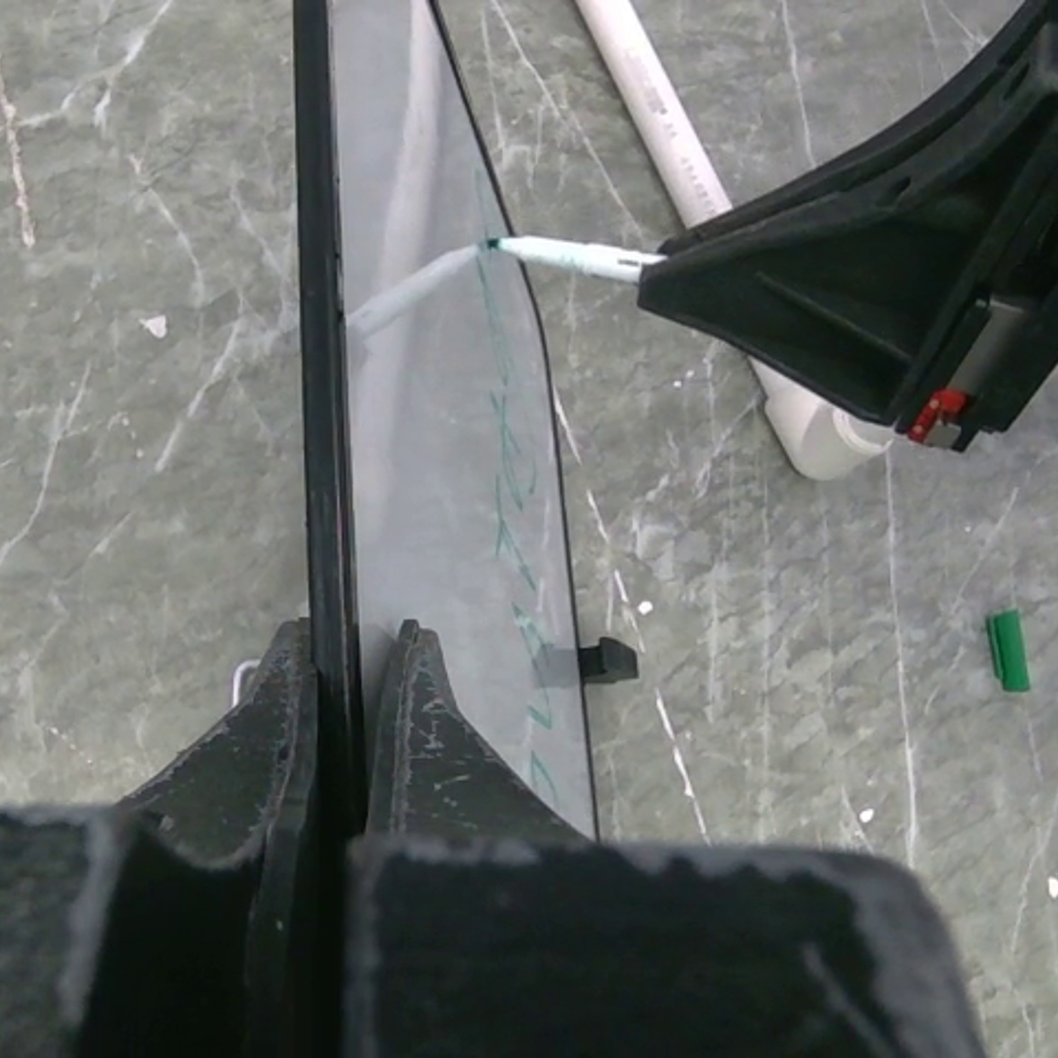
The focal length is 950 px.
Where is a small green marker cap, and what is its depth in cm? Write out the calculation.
Location: (1001, 627)
Endpoints: (1001, 611), (1014, 690)
Size in pixels = √((1014 − 1001)² + (690 − 611)²) = 80 px
Physical size ≈ 4.0 cm
Distance from the camera = focal length × physical size / size in pixels = 950 × 4.0 / 80 = 47.5 cm
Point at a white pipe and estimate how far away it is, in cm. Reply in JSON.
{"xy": [832, 441], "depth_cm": 45.5}
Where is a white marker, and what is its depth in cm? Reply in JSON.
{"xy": [587, 258], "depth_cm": 29.3}
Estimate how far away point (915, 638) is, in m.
0.479
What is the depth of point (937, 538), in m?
0.500
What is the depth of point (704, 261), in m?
0.266
